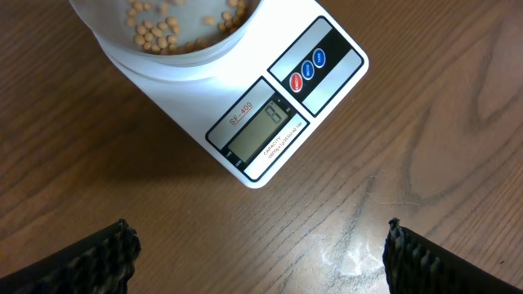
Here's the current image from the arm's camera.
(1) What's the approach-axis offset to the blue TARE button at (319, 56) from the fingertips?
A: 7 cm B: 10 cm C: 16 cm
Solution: C
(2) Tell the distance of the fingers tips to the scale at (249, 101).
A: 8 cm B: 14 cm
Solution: B
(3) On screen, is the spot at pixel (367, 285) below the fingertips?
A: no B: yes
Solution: B
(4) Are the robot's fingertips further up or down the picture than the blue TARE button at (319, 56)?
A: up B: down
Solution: B
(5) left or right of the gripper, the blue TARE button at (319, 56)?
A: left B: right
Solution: B
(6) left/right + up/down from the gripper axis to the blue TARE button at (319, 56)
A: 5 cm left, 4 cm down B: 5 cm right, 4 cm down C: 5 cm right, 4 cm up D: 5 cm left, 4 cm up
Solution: C
